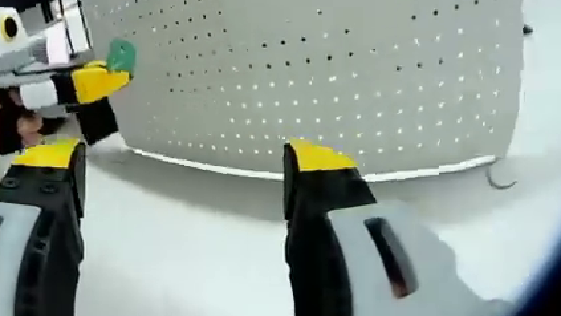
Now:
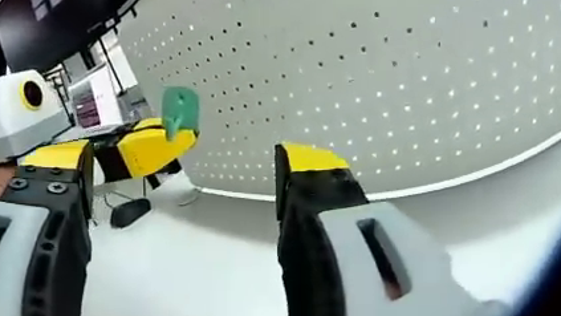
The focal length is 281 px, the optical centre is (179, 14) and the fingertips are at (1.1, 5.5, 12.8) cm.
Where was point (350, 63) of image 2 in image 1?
[285, 51]
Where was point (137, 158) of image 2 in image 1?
[84, 86]
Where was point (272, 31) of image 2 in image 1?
[214, 13]
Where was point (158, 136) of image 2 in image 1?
[101, 72]
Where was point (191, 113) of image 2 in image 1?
[129, 61]
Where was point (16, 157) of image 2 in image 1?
out of view
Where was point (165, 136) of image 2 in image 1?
[106, 72]
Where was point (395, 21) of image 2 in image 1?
[328, 24]
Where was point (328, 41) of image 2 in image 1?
[268, 29]
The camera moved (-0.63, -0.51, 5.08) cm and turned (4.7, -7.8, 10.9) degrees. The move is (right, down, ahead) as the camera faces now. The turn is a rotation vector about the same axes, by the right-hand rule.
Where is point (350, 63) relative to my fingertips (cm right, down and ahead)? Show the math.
Match in image 1: (285, 51)
Lens distortion: too large to triangulate
Depth ≈ 24.1 cm
Right of the camera ≈ 17.2 cm
Down from the camera ≈ 4.9 cm
Offset = (right, down, depth) - fingertips = (17.2, 4.9, 24.1) - (1.1, 5.5, 12.8) = (16.1, -0.6, 11.3) cm
Between the fingers? no
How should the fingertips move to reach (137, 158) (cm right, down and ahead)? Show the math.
Match in image 1: (84, 86)
Lens distortion: too large to triangulate
Depth ≈ 17.7 cm
Right of the camera ≈ -2.9 cm
Down from the camera ≈ 10.1 cm
Offset = (right, down, depth) - fingertips = (-2.9, 10.1, 17.7) - (1.1, 5.5, 12.8) = (-4.0, 4.6, 4.9) cm
Between the fingers? no
